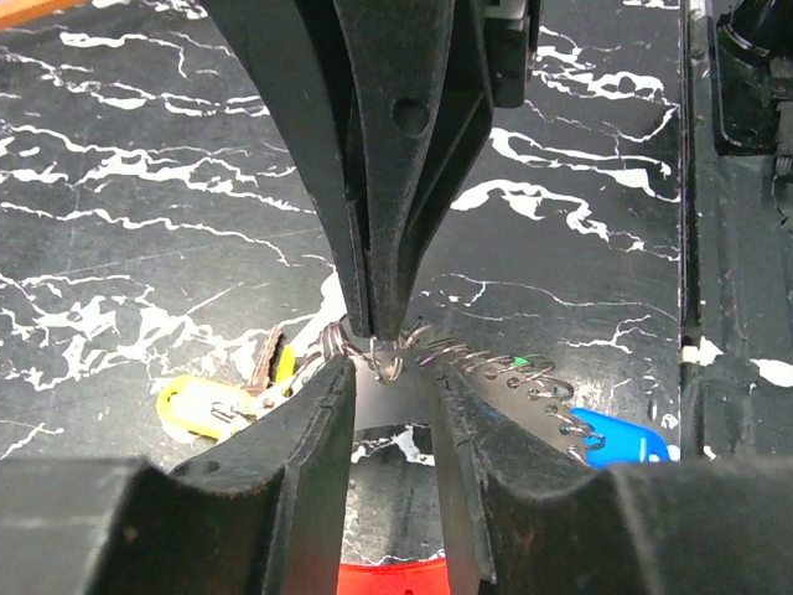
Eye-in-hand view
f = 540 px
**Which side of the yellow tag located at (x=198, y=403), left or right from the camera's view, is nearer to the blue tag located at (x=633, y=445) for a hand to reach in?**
right

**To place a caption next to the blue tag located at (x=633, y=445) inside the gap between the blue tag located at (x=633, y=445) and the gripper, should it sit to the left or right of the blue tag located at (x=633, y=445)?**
left

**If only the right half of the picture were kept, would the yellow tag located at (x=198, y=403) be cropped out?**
yes

